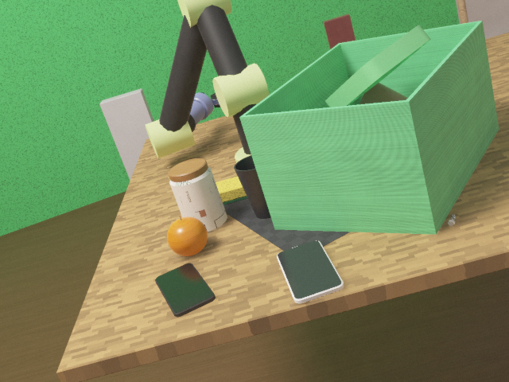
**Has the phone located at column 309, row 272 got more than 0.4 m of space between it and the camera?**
Yes

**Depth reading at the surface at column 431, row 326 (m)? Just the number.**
2.01

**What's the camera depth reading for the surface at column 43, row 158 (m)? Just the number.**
3.80

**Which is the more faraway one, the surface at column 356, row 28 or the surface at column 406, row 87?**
surface at column 356, row 28

